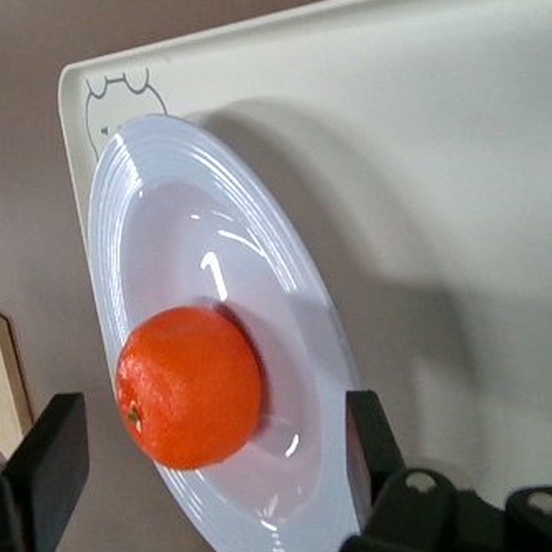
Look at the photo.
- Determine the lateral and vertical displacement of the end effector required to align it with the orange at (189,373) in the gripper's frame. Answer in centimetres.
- left: 1.8 centimetres / down: 3.8 centimetres
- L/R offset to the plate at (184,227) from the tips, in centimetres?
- left: 2.7 centimetres
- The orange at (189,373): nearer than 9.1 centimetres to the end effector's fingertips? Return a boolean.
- false
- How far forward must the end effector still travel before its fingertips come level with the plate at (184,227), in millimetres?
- roughly 185 millimetres
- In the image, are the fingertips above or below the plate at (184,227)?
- below
